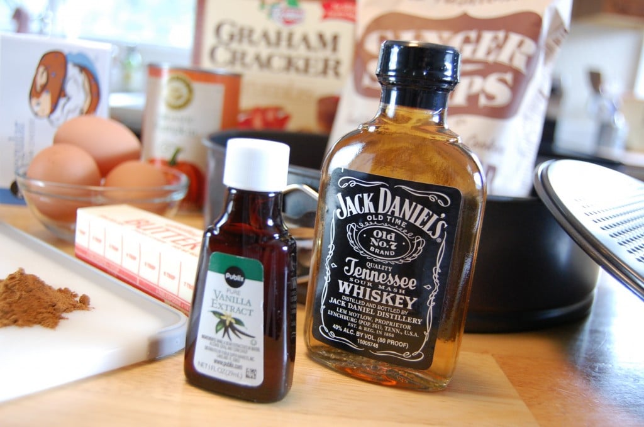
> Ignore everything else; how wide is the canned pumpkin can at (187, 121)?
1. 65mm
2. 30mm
1. 65mm
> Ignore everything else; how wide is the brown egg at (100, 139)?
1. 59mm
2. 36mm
2. 36mm
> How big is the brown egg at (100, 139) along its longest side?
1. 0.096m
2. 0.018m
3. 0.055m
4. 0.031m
3. 0.055m
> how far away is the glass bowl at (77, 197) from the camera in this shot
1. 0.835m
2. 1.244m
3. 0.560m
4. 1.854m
3. 0.560m
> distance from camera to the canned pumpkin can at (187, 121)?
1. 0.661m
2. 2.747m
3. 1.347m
1. 0.661m
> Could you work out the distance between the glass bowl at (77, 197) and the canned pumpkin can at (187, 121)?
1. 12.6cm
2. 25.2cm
1. 12.6cm
